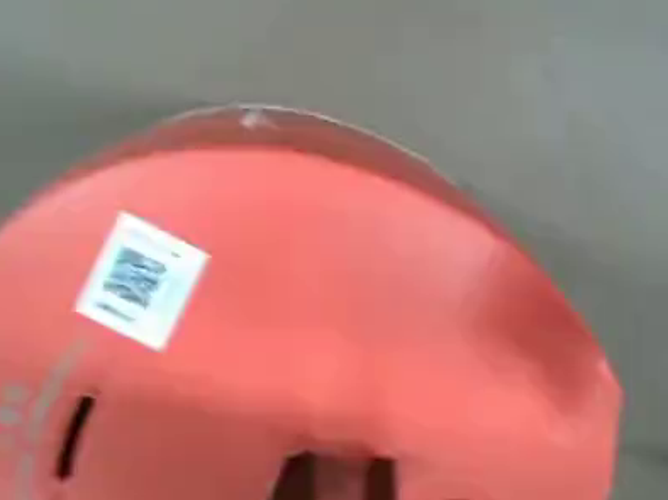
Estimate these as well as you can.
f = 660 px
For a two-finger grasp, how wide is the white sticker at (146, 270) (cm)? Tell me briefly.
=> Close to 2.2 cm.
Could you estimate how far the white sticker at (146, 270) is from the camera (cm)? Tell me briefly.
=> Approximately 14.4 cm.
